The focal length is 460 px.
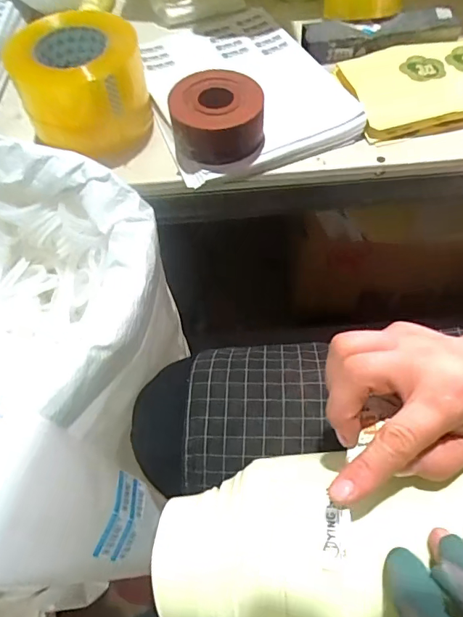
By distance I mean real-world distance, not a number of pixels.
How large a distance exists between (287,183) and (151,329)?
0.768 ft

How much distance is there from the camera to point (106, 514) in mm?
379

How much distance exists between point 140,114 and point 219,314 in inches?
28.84

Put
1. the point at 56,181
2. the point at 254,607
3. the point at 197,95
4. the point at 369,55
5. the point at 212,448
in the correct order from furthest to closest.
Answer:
the point at 369,55 > the point at 197,95 > the point at 56,181 > the point at 212,448 > the point at 254,607

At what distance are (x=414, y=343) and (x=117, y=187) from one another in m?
0.289

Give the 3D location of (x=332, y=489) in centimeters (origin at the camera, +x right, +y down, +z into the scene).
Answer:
(5.4, 9.6, 23.9)

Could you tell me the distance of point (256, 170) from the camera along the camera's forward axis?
1.625 ft

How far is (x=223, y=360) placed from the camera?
0.397m

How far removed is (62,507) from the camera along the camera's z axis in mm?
328

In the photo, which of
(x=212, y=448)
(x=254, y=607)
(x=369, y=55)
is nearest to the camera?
(x=254, y=607)

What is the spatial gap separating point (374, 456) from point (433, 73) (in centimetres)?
50.7

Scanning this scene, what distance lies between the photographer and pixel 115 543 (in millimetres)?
391

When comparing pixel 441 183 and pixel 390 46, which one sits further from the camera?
pixel 390 46

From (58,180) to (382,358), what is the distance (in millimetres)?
334

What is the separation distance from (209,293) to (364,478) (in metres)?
0.971

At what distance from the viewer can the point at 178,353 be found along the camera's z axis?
50.5cm

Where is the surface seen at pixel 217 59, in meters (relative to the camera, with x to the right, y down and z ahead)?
(-0.018, -0.325, 0.607)

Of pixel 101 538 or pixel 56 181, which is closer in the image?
pixel 101 538

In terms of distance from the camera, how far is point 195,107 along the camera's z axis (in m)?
0.471

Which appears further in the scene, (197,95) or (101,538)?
(197,95)

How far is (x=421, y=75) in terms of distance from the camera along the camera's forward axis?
551mm

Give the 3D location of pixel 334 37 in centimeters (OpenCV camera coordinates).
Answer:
(13.1, -34.3, 58.6)

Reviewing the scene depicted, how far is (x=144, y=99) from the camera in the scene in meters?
0.542
